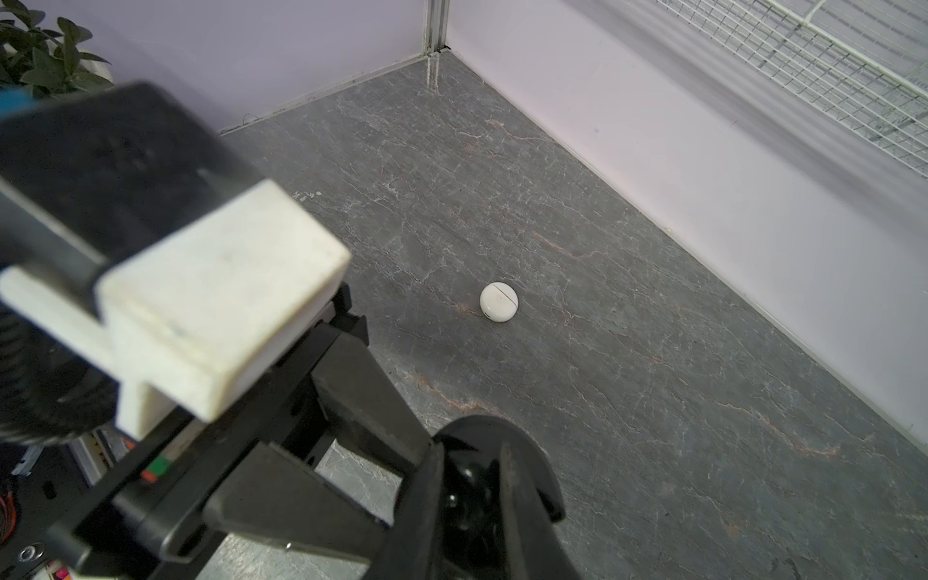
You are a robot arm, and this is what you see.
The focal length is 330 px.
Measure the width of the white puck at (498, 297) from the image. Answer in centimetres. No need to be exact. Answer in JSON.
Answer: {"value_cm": 5}
